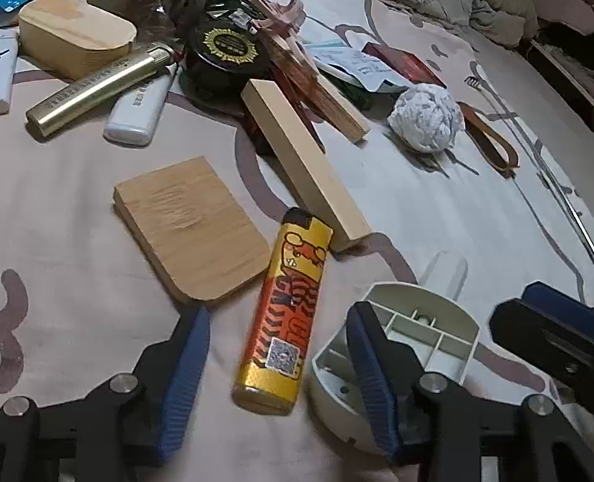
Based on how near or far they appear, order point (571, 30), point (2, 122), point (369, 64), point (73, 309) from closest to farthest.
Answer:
point (73, 309) < point (2, 122) < point (369, 64) < point (571, 30)

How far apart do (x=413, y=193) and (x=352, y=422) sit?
0.482 feet

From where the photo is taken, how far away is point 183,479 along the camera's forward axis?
0.087 m

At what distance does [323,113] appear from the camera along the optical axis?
8.84 inches

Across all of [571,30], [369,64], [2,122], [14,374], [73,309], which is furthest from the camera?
[571,30]

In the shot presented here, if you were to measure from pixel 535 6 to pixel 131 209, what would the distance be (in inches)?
62.77

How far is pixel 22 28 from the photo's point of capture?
0.470 feet

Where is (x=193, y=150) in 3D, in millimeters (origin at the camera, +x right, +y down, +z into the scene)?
(-47, -41, 163)

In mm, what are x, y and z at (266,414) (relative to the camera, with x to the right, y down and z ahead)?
(-9, 55, 109)

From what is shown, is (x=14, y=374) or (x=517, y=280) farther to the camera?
(x=517, y=280)

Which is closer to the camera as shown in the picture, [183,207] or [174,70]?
[183,207]

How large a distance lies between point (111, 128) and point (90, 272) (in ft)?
0.229

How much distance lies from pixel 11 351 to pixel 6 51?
0.536ft

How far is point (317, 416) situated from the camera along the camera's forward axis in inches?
4.54

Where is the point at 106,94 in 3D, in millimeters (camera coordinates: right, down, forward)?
(-88, -67, 147)

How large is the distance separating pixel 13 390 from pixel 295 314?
94 mm

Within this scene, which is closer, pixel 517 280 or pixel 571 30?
pixel 517 280

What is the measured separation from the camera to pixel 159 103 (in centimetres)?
16.4

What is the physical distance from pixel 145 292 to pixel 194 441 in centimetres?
5.0

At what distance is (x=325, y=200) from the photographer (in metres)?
0.159

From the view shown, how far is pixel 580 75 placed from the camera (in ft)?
3.228

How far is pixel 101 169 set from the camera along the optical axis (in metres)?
0.135

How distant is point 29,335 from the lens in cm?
8.9
